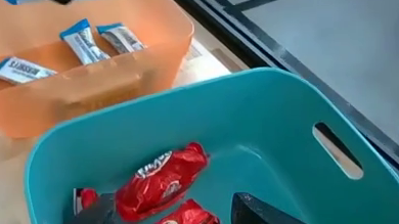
Pointing the fingers straight at the teal basket at <358, 213> calls for a shift of twelve centimetres to the right and six centimetres down.
For the fingertips to be even with the teal basket at <358, 213>, the arm must advance nine centimetres.
